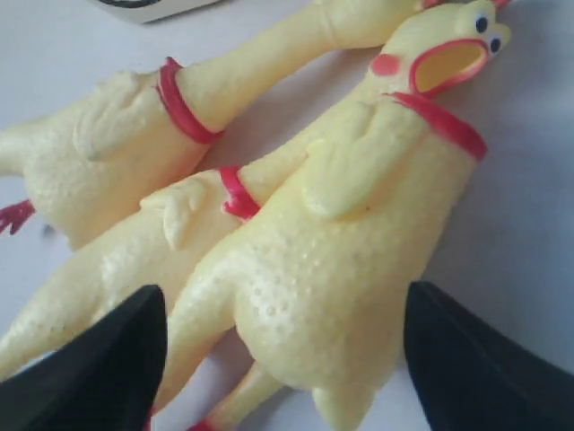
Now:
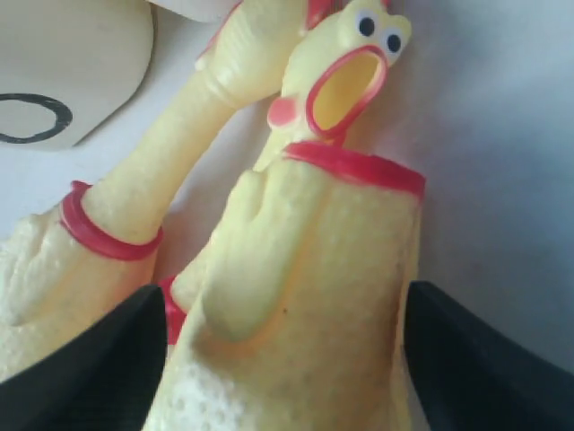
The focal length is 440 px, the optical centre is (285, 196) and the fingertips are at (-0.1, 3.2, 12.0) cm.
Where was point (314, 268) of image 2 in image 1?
[399, 187]
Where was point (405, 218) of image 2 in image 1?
[468, 176]
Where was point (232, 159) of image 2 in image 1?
[302, 88]
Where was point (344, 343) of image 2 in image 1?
[404, 243]
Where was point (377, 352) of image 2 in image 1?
[424, 257]
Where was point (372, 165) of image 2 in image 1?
[461, 129]
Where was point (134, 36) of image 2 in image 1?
out of view
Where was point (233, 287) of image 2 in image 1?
[335, 180]
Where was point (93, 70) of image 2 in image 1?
out of view
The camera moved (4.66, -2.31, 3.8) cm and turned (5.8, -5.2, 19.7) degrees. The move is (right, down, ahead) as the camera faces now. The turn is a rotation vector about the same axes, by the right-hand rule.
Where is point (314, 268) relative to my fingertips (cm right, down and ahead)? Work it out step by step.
Match in image 1: (399, 187)
Lens distortion: small
With the camera's turn undone = (399, 187) rotated by (-5.8, 5.2, -19.7) degrees = (439, 185)
Parallax in x = 439 - 314 = 125 px
Pixels from centre = 439 - 285 = 154 px
Depth = (focal length * move right - pixels from centre * move ahead) / parallax = (440 * 4.66 - 154 * 3.8) / 125 = (2050.4 - 585.2) / 125 = 1465.2 / 125 = 11.7 cm
Right of the camera = (x - centre x) * depth / focal length = (314 - 285) * 11.7 / 440 = 0.8 cm
Down from the camera = (y - centre y) * depth / focal length = (268 - 196) * 11.7 / 440 = 1.9 cm
From the fingertips = (right, down, depth) - fingertips = (0.8, 1.9, 11.7) - (-0.1, 3.2, 12.0) = (0.9, -1.3, -0.3) cm
Is that point where the fingertips would close? maybe
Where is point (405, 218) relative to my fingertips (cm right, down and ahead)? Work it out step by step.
Match in image 1: (468, 176)
Lens distortion: small
With the camera's turn undone = (468, 176) rotated by (-5.8, 5.2, -19.7) degrees = (504, 150)
Parallax in x = 504 - 405 = 99 px
Pixels from centre = 504 - 285 = 219 px
Depth = (focal length * move right - pixels from centre * move ahead) / parallax = (440 * 4.66 - 219 * 3.8) / 99 = (2050.4 - 832.2) / 99 = 1218.2 / 99 = 12.3 cm
Right of the camera = (x - centre x) * depth / focal length = (405 - 285) * 12.3 / 440 = 3.4 cm
Down from the camera = (y - centre y) * depth / focal length = (218 - 196) * 12.3 / 440 = 0.6 cm
From the fingertips = (right, down, depth) - fingertips = (3.4, 0.6, 12.3) - (-0.1, 3.2, 12.0) = (3.5, -2.6, 0.3) cm
Is that point where the fingertips would close? no
